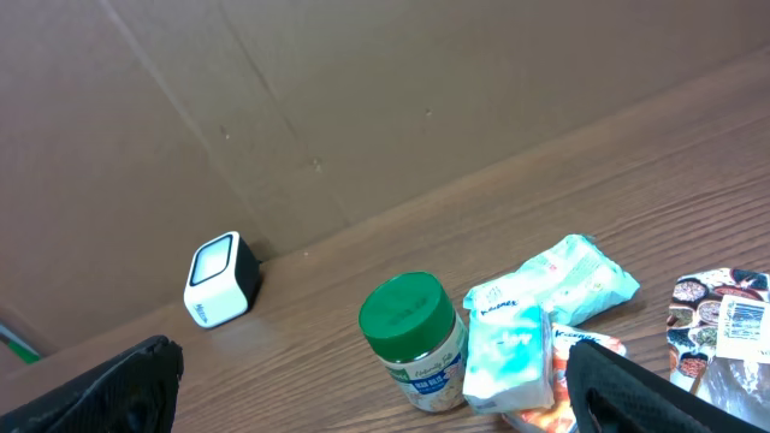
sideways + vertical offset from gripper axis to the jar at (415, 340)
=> To center the jar at (415, 340) on the tool axis, the gripper moves 2.1 centimetres right and 10.8 centimetres down.
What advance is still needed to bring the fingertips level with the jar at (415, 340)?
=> I'd say 12.4 centimetres.
